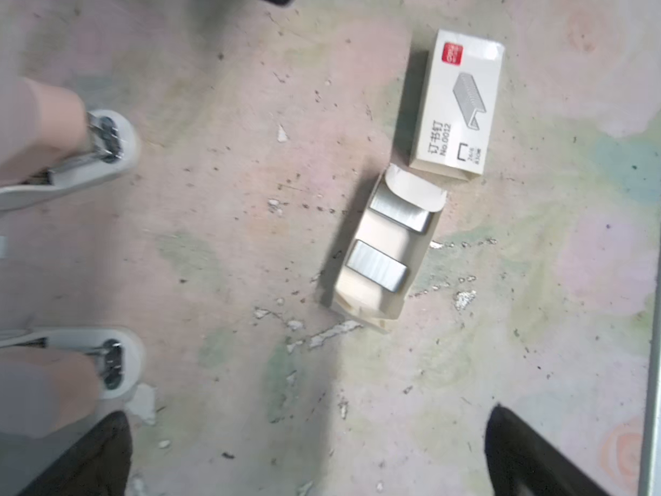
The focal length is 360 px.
The way the cream cardboard tray seen at (389, 244) must go, vertically in the frame, to land at the white cardboard sleeve seen at (458, 100) is up.
The gripper backs away from the cream cardboard tray seen at (389, 244) by moving to the left.
In image coordinates, the gripper lies on the following side of the white cardboard sleeve seen at (458, 100): left.
